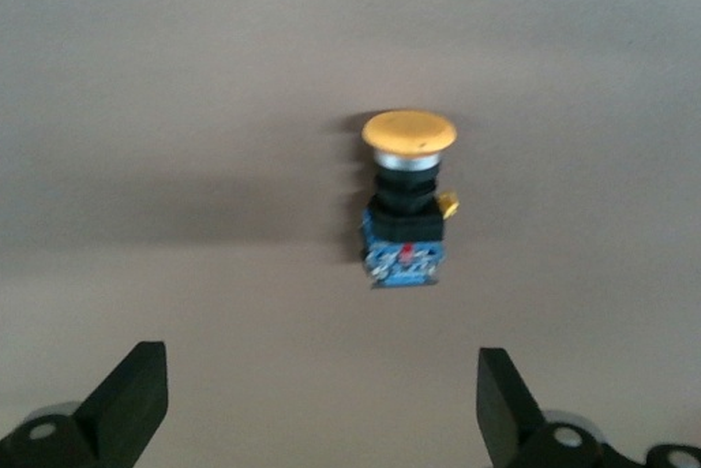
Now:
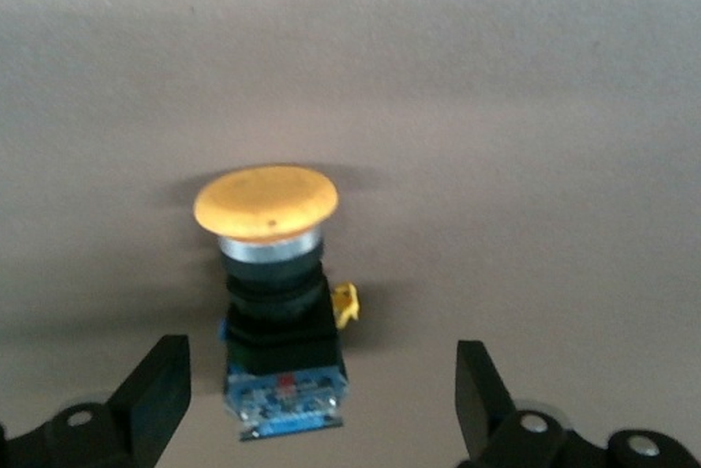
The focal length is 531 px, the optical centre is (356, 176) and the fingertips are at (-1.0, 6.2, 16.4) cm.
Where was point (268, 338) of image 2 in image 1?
[399, 220]
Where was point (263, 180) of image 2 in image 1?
[404, 119]
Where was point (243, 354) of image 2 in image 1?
[381, 229]
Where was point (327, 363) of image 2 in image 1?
[436, 240]
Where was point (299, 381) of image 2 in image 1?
[415, 250]
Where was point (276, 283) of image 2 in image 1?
[410, 184]
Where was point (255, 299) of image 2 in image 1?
[393, 194]
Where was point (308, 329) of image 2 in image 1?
[426, 217]
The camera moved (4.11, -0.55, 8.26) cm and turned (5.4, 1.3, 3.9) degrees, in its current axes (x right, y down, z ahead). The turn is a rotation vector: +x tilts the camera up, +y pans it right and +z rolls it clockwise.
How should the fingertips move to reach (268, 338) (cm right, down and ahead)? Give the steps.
Same point in image 1: (399, 220)
Lens distortion: small
Corrected for the turn = (399, 220) rotated by (-5.4, -1.3, -3.9) degrees = (392, 268)
Disparity in x = 392 - 268 = 124 px
Pixels from centre = 392 - 356 = 36 px
Depth = (focal length * move right - pixels from centre * move ahead) / disparity = (531 * 4.11 - 36 * 8.26) / 124 = (2182.41 - 297.36) / 124 = 1885.05 / 124 = 15.2 cm
Right of the camera = (x - centre x) * depth / focal length = (268 - 356) * 15.2 / 531 = -2.5 cm
Down from the camera = (y - centre y) * depth / focal length = (338 - 176) * 15.2 / 531 = 4.6 cm
From the fingertips = (right, down, depth) - fingertips = (-2.5, 4.6, 15.2) - (-1.0, 6.2, 16.4) = (-1.5, -1.6, -1.2) cm
Between the fingers? maybe
